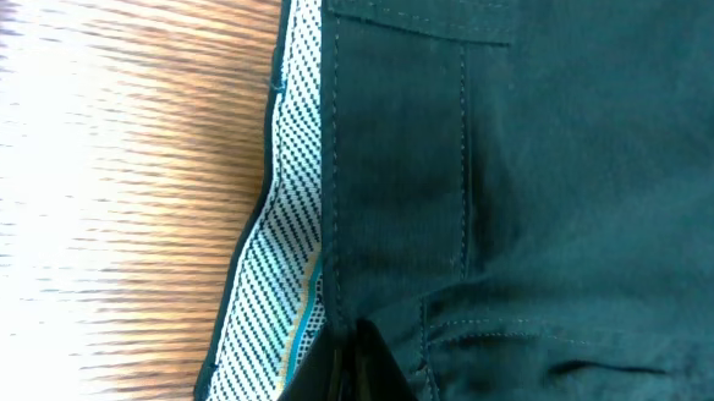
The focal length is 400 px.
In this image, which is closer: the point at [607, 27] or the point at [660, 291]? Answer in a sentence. Looking at the point at [607, 27] and the point at [660, 291], what sits nearer the lens is the point at [607, 27].
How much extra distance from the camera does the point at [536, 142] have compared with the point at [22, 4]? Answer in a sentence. The depth of the point at [536, 142] minus the depth of the point at [22, 4] comes out to 0.064 metres.
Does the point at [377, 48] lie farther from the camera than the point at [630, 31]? Nope
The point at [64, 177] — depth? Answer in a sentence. The point at [64, 177] has a depth from the camera of 0.078 metres.
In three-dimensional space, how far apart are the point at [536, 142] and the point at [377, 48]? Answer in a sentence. The segment joining the point at [536, 142] and the point at [377, 48] has a length of 0.066 metres.
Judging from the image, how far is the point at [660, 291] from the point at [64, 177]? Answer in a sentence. The distance of the point at [660, 291] from the point at [64, 177] is about 0.223 metres.
